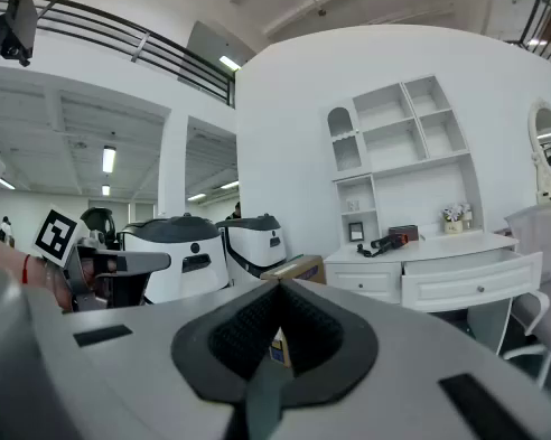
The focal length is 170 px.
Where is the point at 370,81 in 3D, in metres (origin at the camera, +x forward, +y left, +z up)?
(1.128, -0.888, 1.272)

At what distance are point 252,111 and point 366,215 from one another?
2.02 metres

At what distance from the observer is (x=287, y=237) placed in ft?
5.88

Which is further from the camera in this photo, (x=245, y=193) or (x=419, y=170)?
(x=245, y=193)

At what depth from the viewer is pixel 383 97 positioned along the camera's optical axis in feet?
3.37

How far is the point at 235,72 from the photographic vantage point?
94.46 inches

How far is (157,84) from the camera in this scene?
1351 mm

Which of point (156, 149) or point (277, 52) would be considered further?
point (156, 149)

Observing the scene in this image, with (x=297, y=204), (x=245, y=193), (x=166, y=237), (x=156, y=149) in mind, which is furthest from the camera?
(x=156, y=149)

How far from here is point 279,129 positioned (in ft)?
5.91

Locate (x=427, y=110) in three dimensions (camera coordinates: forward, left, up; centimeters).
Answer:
(91.4, -125.7, 86.3)

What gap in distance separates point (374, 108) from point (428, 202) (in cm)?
93.3

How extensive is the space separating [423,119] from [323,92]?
41.25 inches

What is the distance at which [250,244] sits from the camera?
4.443ft

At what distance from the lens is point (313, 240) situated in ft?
5.26

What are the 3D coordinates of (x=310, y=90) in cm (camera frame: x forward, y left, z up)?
(151.1, -38.6, 142.0)

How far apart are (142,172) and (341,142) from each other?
14.972 feet

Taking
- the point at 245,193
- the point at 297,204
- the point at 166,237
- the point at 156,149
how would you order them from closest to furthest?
the point at 166,237
the point at 297,204
the point at 245,193
the point at 156,149

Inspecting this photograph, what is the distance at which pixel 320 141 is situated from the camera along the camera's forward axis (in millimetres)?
1494

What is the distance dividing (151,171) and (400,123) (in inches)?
186.14

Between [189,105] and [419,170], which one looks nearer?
[419,170]

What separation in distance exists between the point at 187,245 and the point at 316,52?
240.3 cm

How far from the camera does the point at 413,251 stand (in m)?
0.76
